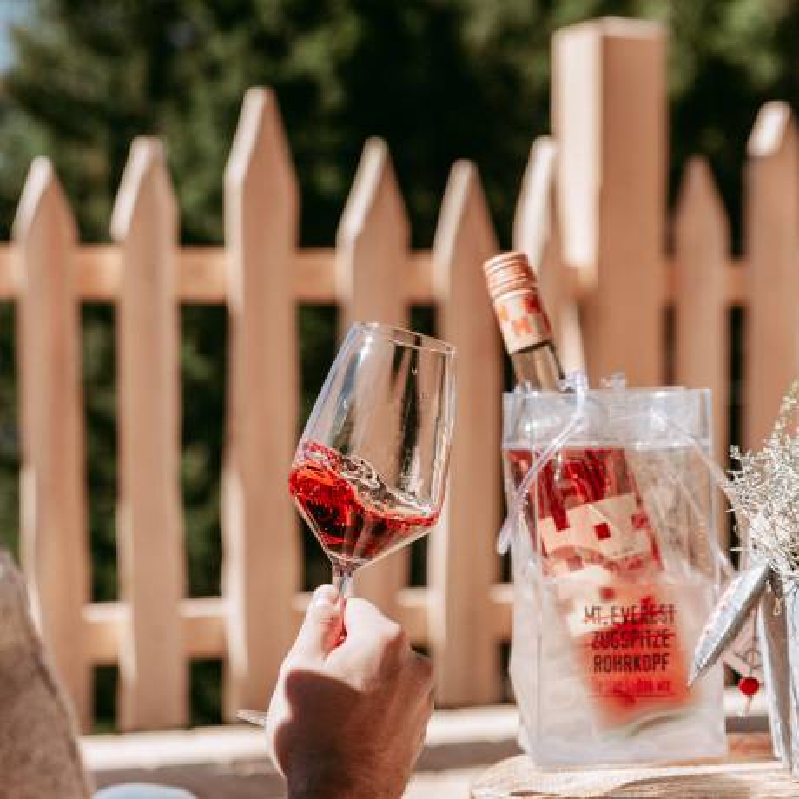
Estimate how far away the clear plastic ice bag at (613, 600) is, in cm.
125.9
